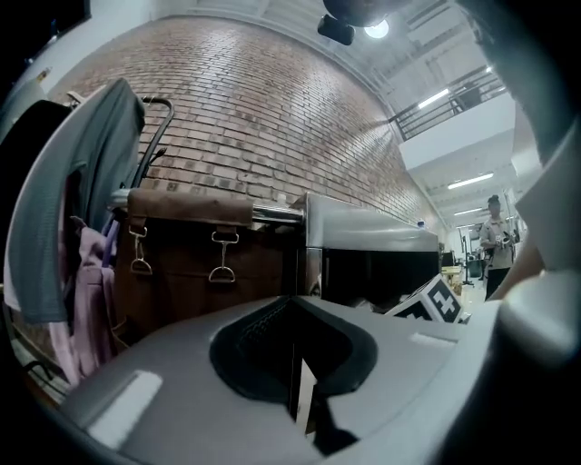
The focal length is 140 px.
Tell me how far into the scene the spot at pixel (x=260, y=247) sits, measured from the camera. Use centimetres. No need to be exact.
19 centimetres
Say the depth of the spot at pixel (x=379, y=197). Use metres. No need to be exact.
1.21 metres
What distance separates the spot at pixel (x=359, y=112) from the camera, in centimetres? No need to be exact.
147 centimetres
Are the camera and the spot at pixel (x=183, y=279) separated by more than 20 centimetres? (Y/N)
N
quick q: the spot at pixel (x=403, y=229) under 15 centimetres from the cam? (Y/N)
N
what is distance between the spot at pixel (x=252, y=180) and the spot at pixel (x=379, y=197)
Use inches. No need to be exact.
48 inches
